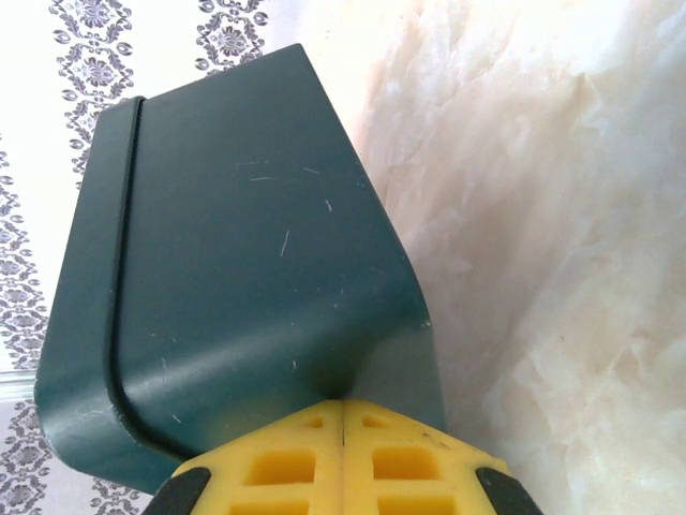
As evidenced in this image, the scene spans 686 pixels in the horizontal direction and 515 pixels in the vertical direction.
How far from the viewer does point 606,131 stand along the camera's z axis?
134 mm

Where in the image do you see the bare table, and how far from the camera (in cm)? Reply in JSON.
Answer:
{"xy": [536, 215], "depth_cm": 16.0}

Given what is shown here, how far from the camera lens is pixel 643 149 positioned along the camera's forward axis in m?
0.123

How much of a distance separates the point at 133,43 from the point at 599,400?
0.505 meters

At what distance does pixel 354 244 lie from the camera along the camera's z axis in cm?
8.1

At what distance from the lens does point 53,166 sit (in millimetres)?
505

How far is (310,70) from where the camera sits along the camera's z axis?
129 millimetres

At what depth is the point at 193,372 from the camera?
75 millimetres

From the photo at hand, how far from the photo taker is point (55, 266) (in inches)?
23.92

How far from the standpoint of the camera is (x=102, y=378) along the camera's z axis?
0.075 m

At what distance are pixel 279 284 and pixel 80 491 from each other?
804mm

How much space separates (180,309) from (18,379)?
874 millimetres

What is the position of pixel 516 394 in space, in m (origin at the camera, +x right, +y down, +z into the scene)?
(0.069, 0.053, 0.167)

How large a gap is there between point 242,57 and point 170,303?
462 mm

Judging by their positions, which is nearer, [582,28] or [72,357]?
[72,357]

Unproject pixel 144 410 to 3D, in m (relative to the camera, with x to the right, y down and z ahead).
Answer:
(-0.036, 0.027, 0.077)

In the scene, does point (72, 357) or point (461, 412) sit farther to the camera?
point (461, 412)

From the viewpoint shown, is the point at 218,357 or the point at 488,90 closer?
the point at 218,357
